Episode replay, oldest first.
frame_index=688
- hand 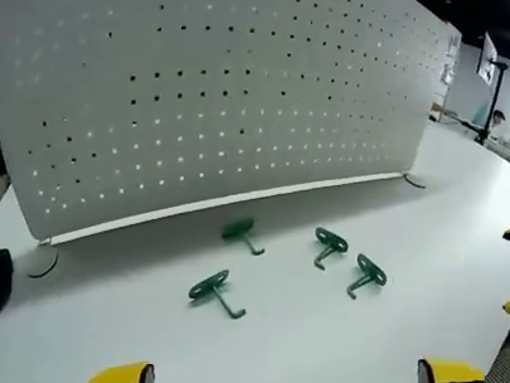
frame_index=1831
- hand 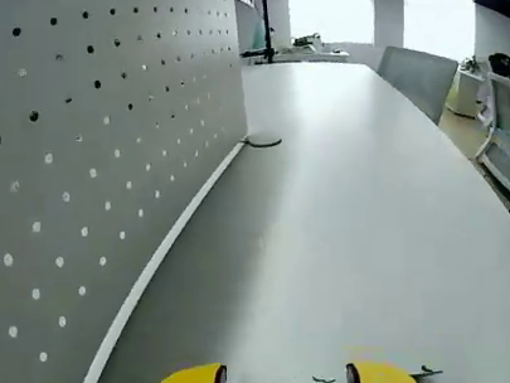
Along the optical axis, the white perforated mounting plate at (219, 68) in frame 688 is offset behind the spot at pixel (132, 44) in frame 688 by 0.05 m.
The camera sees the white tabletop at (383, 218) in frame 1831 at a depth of 0.22 m.
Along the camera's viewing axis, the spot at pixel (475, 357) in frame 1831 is 0.10 m out.
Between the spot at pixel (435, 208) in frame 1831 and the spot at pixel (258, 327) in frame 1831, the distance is 0.21 m.
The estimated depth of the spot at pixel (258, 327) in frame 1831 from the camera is 0.15 m.
